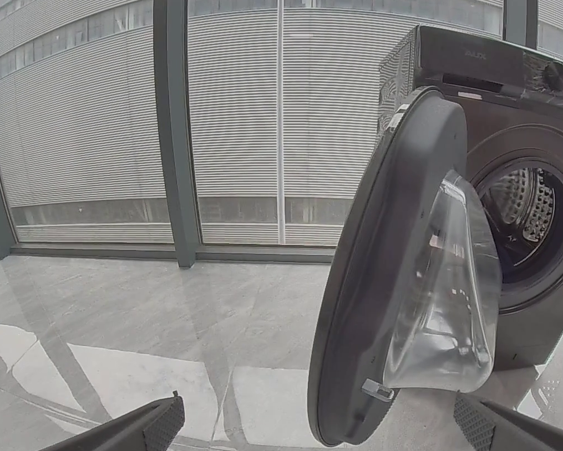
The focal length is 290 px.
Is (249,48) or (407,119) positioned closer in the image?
(407,119)

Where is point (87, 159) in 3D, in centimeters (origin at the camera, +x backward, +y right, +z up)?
(-138.3, -103.2, 36.2)

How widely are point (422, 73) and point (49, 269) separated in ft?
6.156

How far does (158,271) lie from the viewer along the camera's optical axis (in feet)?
4.355

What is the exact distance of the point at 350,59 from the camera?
1.100 metres

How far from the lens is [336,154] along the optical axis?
1.248 metres

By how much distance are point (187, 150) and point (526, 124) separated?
1249 millimetres

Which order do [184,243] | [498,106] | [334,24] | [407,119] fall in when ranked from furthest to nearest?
[184,243] → [334,24] → [498,106] → [407,119]

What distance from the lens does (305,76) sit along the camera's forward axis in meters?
1.149

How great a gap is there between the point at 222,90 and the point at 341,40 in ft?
1.785

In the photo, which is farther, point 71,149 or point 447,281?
point 71,149

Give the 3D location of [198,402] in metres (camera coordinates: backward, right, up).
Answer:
(-0.658, -0.225, -0.454)

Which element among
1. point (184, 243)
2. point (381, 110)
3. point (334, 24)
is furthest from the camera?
point (184, 243)

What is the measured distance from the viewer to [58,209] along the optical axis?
59.54 inches

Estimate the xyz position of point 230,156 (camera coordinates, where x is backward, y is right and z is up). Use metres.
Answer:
(-1.312, -0.235, 0.314)

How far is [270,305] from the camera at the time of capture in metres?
1.063

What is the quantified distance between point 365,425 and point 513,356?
2.399 ft

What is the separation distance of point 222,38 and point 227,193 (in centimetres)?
69.5

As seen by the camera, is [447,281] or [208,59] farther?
[208,59]

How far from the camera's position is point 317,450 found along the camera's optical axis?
0.522 meters

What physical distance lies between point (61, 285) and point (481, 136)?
67.01 inches

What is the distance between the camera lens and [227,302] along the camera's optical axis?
108.3cm

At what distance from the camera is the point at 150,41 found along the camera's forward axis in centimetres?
113.7
